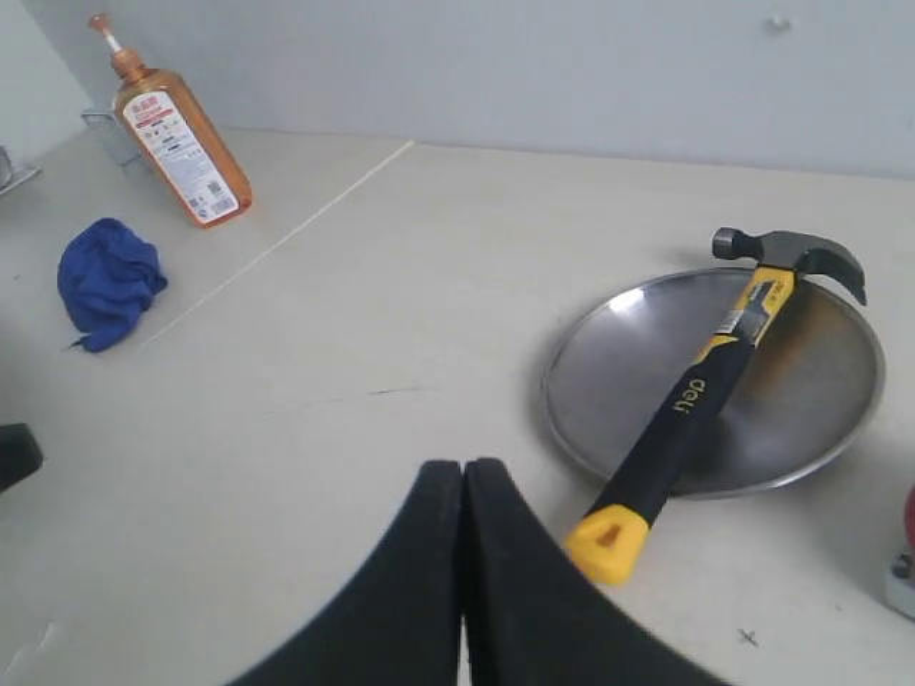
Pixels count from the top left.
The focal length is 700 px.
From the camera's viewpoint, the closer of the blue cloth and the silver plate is the silver plate.
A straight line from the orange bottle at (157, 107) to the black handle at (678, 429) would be 0.801m long.
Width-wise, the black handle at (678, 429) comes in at 0.027m.
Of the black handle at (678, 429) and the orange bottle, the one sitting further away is the orange bottle.
